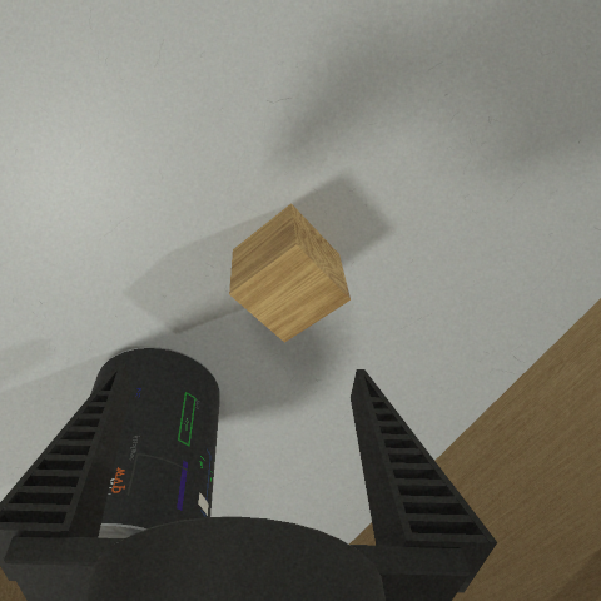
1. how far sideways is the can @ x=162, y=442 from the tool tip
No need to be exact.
I'd say 4 centimeters to the left.
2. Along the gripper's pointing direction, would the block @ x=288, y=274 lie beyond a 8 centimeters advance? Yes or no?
No.
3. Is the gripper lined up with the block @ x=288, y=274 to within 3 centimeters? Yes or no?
Yes.
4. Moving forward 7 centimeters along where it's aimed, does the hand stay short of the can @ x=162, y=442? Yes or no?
No.
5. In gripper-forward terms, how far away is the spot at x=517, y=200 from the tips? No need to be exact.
Approximately 9 centimeters.
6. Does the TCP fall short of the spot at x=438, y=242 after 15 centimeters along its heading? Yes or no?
No.
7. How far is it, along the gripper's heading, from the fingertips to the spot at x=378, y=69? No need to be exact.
9 centimeters more.
